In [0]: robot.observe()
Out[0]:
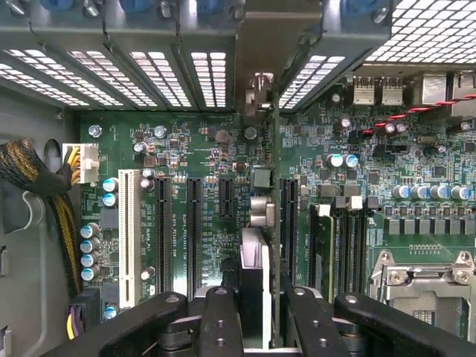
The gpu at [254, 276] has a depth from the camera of 118 mm.
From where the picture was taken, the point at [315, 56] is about 97 mm away.
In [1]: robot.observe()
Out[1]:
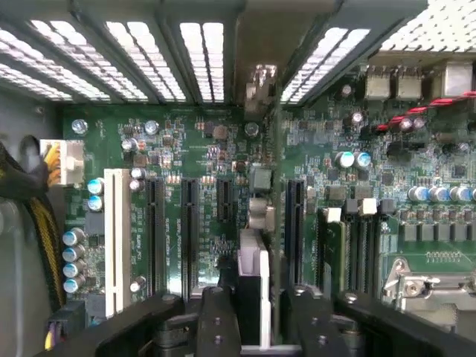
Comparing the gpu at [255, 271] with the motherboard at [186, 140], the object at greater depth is the motherboard.
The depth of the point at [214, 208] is 173 mm.
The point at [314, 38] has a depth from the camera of 86 mm.
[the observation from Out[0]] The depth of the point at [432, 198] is 196 mm.
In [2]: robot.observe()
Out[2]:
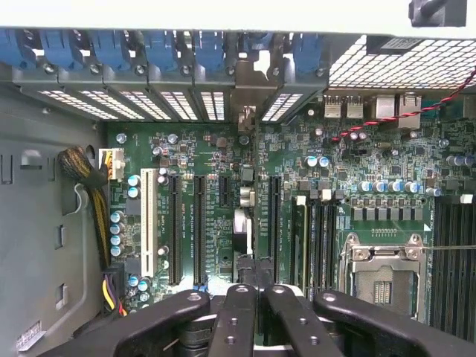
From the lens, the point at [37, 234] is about 160 mm away.
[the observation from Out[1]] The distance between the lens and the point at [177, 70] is 113 mm.
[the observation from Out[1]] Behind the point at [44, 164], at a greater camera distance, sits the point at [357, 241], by 42 mm.
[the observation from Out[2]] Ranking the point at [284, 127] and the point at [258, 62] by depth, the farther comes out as the point at [284, 127].
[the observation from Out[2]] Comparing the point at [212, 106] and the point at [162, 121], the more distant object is the point at [162, 121].
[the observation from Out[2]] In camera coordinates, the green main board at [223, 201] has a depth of 240 mm.
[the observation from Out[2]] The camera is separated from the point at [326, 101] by 226 mm.
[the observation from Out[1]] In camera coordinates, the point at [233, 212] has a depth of 174 mm.
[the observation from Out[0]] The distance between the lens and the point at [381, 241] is 196 mm.
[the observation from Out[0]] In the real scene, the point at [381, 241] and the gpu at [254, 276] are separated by 119 mm, point to point.
